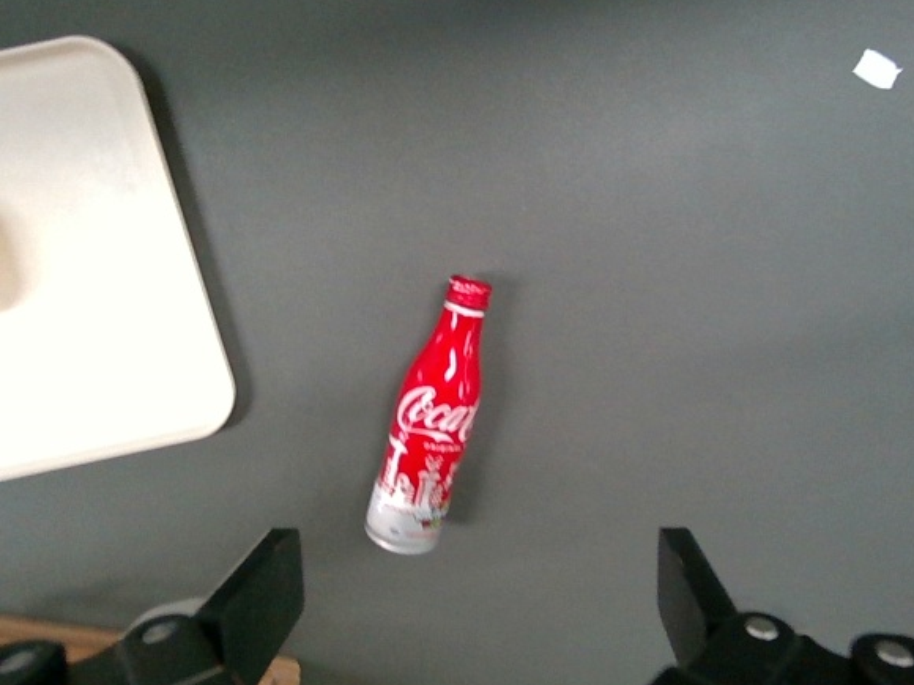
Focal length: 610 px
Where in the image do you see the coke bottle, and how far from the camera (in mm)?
x=429, y=419, 386 millimetres
